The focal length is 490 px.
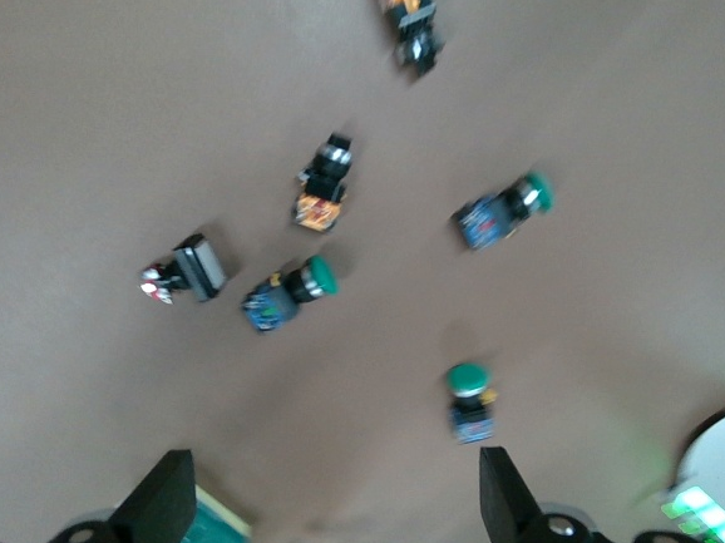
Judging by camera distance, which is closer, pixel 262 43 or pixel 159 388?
pixel 262 43

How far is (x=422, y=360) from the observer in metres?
0.48

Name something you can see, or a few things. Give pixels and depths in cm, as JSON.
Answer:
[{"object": "switch", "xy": [216, 536], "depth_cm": 48.2}]

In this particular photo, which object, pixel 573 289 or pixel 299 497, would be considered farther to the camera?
pixel 299 497

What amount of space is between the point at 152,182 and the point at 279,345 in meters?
0.18

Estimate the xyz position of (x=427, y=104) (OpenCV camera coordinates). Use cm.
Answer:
(5.4, -13.8, 40.3)

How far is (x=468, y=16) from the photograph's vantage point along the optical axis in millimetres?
385

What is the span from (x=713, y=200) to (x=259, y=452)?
1.695 ft

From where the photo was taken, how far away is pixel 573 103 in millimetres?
419

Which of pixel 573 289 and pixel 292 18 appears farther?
pixel 573 289

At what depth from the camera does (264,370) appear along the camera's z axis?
18.19 inches

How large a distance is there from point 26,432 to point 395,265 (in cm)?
37.7

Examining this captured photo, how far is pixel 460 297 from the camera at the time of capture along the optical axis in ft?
1.53

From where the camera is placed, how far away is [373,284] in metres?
0.45

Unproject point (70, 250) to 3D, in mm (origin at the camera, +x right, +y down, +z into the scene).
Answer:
(-242, -18, 403)

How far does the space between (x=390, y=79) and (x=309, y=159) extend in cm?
9.2

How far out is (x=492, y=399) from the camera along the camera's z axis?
1.636 ft

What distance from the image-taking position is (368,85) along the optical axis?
0.39 m
